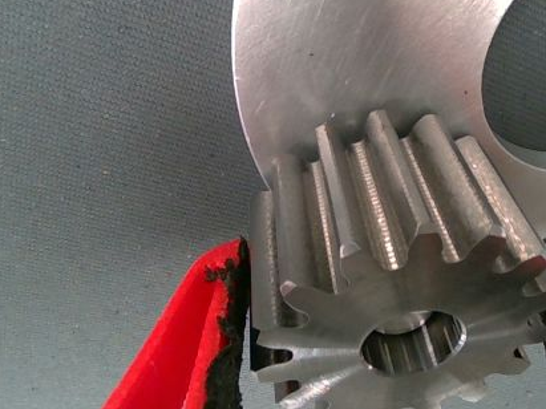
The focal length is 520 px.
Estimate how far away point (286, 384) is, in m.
0.082
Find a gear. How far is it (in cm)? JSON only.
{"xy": [404, 278], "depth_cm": 7.2}
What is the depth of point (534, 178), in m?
0.113
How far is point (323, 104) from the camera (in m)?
0.093
